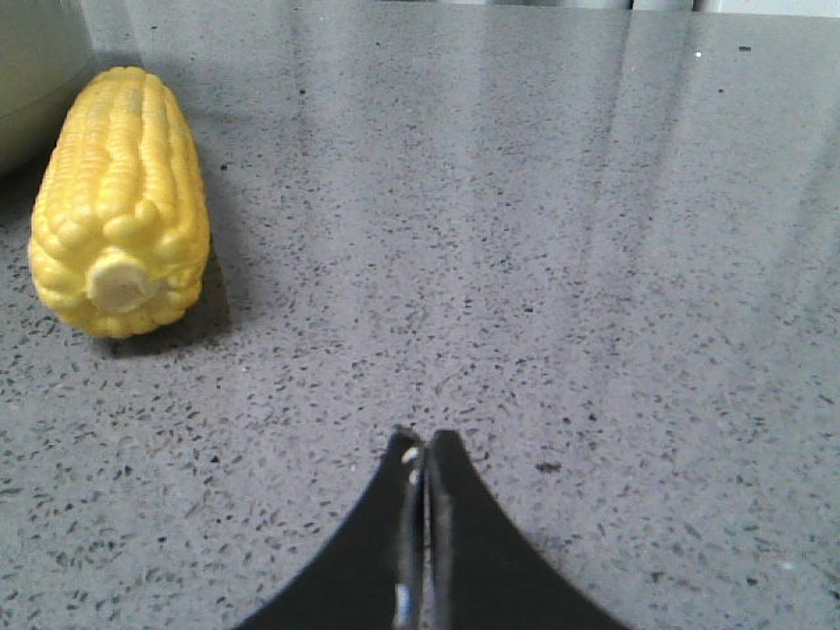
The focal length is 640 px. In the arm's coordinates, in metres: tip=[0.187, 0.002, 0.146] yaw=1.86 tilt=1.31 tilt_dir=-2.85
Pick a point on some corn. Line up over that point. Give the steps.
Corn: pixel (121, 226)
Going straight down, the gripper lands at: (430, 590)
Gap right in the picture ≈ -0.080 m
Gap up in the picture ≈ 0.076 m
Picture right, in the arm's axes = (cos(yaw), sin(yaw)) = (cos(1.86), sin(1.86)) = (-0.285, 0.958)
Picture up, in the arm's axes = (-sin(yaw), cos(yaw)) = (-0.958, -0.285)
Move = gap right * picture right + gap up * picture up = -0.080 * (-0.285, 0.958) + 0.076 * (-0.958, -0.285) = (-0.050, -0.098) m
New position = tip + move = (0.187, 0.002) + (-0.050, -0.098) = (0.137, -0.096) m
Distance to move = sqrt((-0.050)^2 + (-0.098)^2) = 0.110 m
Lined up already (within 0.02 m)? 0.110 >= 0.02, so no
